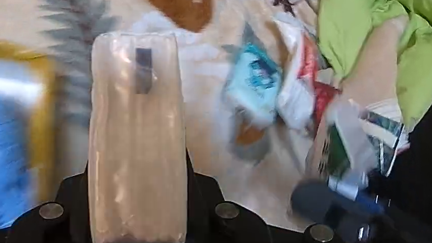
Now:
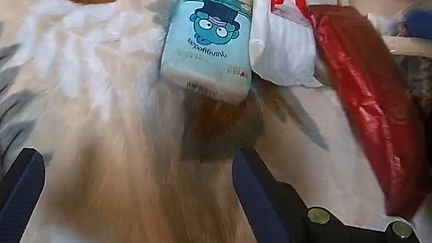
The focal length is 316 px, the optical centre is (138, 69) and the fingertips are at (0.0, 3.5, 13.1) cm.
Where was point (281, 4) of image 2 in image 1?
[303, 76]
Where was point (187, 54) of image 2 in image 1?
[243, 89]
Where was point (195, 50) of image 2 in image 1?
[248, 88]
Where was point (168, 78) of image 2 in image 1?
[228, 100]
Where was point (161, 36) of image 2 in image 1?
[229, 71]
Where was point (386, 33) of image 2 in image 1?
[359, 116]
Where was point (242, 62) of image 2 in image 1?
[271, 104]
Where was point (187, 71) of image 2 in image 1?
[242, 99]
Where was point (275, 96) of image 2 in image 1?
[281, 132]
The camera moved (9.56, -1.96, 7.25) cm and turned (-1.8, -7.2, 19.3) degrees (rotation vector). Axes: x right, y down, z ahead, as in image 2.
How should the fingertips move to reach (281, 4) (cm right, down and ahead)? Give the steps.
Same point in image 1: (303, 76)
Lens distortion: too large to triangulate
Estimated depth ≈ 18.7 cm
Right of the camera ≈ 9.3 cm
Down from the camera ≈ -4.2 cm
Offset = (right, down, depth) - fingertips = (9.3, -4.2, 18.7) - (0.0, 3.5, 13.1) = (9.3, -7.7, 5.6) cm
Is that point where the fingertips would close? no
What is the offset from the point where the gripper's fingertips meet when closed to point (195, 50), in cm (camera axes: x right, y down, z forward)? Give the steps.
Same point in image 1: (248, 88)
Lens distortion: too large to triangulate
Estimated depth ≈ 18.1 cm
Right of the camera = (x - centre x) · depth / focal length = (195 - 138) · 18.1 / 316 = 3.3 cm
Down from the camera = (y - centre y) · depth / focal length = (50 - 69) · 18.1 / 316 = -1.1 cm
Offset = (right, down, depth) - fingertips = (3.3, -1.1, 18.1) - (0.0, 3.5, 13.1) = (3.3, -4.6, 5.0) cm
Is that point where the fingertips would close? no
